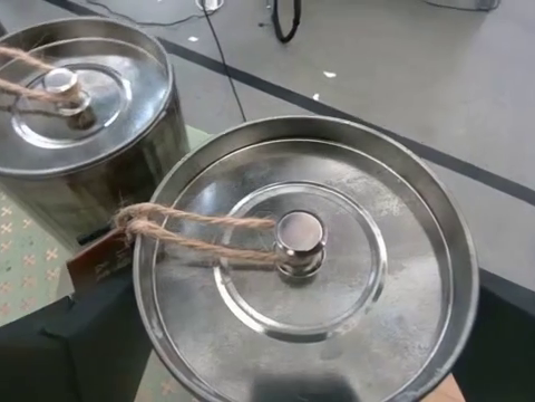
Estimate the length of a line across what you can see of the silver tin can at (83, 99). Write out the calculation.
Real size ~ 7.4 cm
Edge pixels: (4, 193), (141, 32)
Size in pixels = sqrt((141 - 4)**2 + (193 - 32)**2) = 211 px
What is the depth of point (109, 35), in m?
0.137
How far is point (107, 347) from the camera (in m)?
0.073
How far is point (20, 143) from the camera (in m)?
0.112
